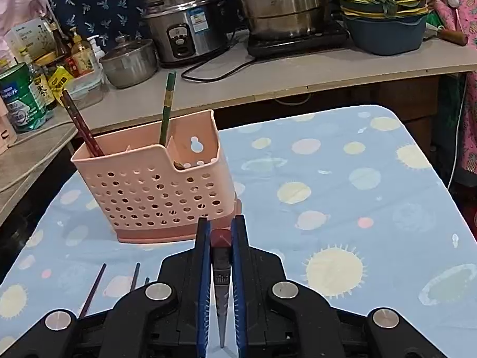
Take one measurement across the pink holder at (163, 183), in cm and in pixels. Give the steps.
Real size ≈ 15.9 cm
Opposite edges: (139, 126), (172, 241)
Size in the image = √((172 − 139)² + (241 − 126)²) = 120 px
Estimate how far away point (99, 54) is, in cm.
121.0
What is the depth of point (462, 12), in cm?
73.0
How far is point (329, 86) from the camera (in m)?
0.65
